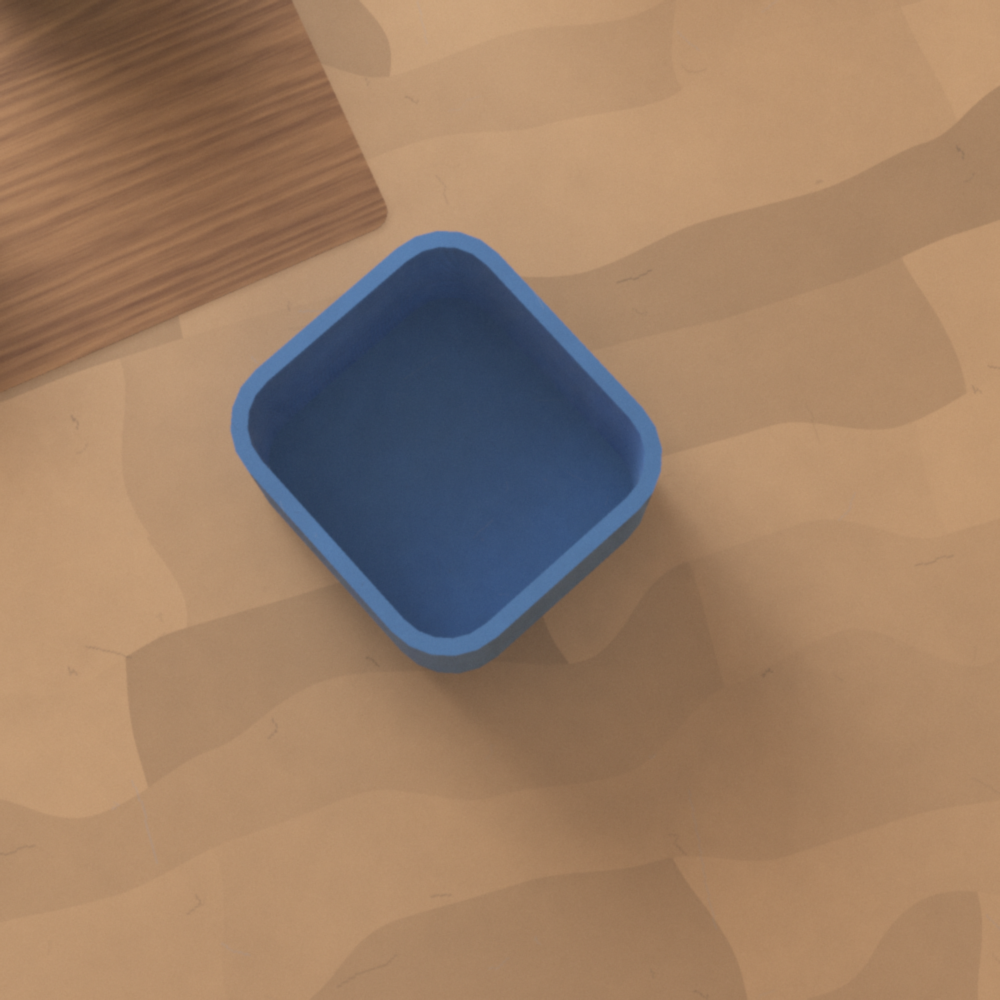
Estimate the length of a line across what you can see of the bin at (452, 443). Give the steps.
Actual size ≈ 12.6 cm
Opposite edges: (322, 561), (574, 335)
Size in pixels = sqrt((574 - 322)^2 + (561 - 335)^2) = 338 px
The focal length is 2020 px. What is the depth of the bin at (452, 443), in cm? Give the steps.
Depth = focal length * actual size / size in pixels = 2020 * 12.6 / 338 = 75.3 cm
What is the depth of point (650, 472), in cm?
74.5
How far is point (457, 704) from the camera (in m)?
0.803
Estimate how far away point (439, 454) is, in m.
0.817
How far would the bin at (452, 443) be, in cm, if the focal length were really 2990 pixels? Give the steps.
Depth = focal length * actual size / size in pixels = 2990 * 12.6 / 338 = 111.5 cm
